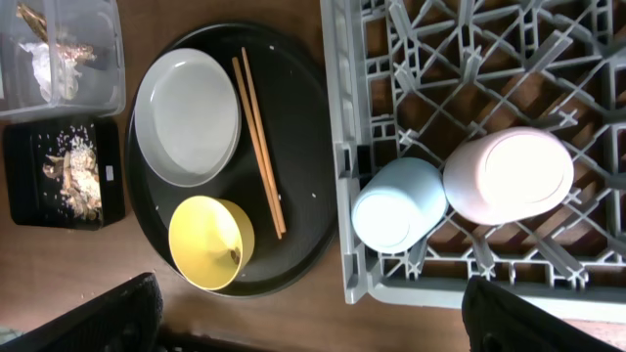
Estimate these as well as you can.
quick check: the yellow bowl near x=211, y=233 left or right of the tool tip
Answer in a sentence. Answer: The lateral correction needed for the yellow bowl is to the left.
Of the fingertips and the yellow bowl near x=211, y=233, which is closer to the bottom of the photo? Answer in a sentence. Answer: The fingertips are nearer the bottom of the photo than the yellow bowl near x=211, y=233.
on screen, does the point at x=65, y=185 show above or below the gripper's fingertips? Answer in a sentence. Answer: The point at x=65, y=185 appears above the gripper's fingertips in the camera image.
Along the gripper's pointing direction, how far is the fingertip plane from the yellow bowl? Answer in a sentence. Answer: In the gripper's forward direction, the gap from the tips to the yellow bowl measures 29.9 cm.
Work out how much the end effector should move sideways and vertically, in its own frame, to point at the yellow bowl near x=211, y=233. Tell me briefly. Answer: Move 14.0 cm left and 18.8 cm down.
